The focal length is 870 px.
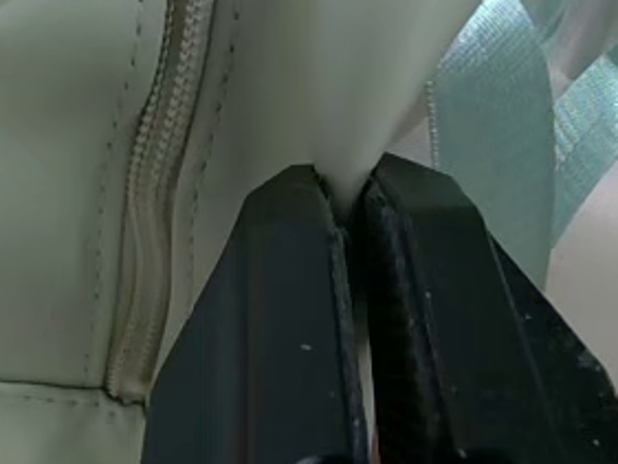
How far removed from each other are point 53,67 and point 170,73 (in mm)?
15

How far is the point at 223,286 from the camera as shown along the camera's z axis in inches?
2.82

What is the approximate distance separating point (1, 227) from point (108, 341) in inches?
0.92

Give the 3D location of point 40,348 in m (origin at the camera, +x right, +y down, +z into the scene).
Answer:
(-0.039, 0.017, 0.127)

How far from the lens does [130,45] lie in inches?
4.21

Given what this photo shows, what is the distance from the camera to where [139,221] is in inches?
4.69

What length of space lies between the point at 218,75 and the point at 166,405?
54 mm

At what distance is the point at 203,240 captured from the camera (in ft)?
0.389

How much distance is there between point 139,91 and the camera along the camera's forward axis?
4.35 inches

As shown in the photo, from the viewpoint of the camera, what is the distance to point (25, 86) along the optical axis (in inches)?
4.24

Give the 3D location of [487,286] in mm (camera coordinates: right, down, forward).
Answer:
(14, 4, 71)

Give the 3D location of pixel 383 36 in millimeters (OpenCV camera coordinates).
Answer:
(8, -21, 92)

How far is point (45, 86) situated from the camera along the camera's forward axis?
108 mm

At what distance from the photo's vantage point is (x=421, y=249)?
0.074m

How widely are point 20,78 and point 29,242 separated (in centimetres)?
2.4

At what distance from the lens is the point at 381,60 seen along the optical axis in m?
0.092

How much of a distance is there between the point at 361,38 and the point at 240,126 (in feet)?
0.077
